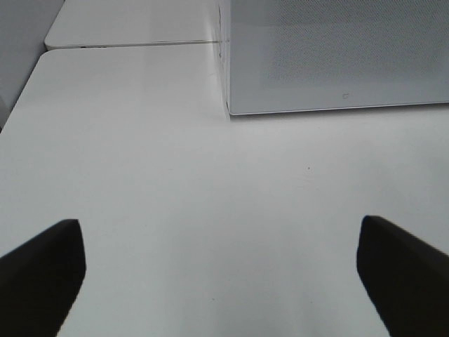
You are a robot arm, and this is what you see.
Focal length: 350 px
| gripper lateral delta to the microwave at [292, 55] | Right: 9.5 centimetres. |
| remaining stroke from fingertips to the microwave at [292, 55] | 36.4 centimetres. |
